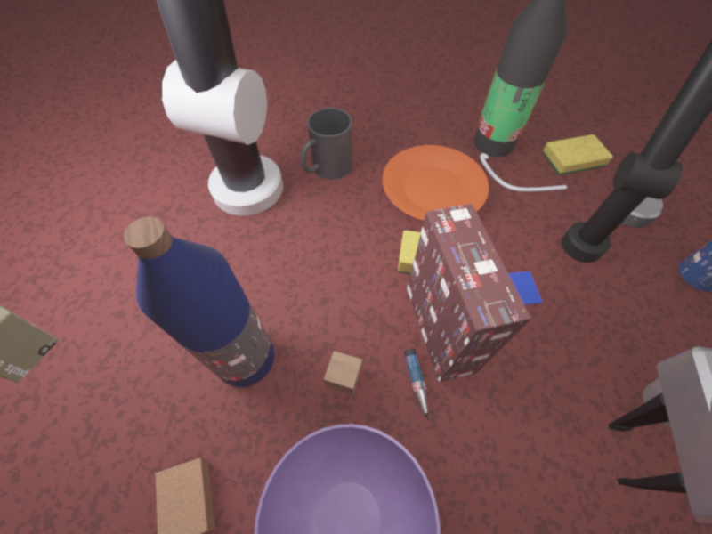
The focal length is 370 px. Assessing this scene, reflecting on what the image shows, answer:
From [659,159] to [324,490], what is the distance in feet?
1.968

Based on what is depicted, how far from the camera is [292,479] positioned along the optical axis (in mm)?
440

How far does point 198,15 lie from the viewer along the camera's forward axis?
1.461 feet

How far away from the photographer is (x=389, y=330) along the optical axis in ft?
1.888

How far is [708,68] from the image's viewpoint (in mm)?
416

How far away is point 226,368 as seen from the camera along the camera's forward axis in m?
0.452

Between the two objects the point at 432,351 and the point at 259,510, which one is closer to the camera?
the point at 259,510

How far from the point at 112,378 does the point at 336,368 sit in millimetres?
330

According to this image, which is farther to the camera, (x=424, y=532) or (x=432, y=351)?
(x=432, y=351)

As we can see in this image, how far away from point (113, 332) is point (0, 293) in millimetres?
220

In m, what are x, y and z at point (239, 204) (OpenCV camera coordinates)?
(-0.210, -0.113, 0.667)

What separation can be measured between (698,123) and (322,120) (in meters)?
0.558

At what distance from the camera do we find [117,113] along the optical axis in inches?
33.61

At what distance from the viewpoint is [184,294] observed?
0.320 m

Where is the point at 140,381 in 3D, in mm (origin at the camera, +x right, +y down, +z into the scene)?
(-312, 165, 534)

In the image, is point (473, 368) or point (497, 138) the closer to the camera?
point (473, 368)

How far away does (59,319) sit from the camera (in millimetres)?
584
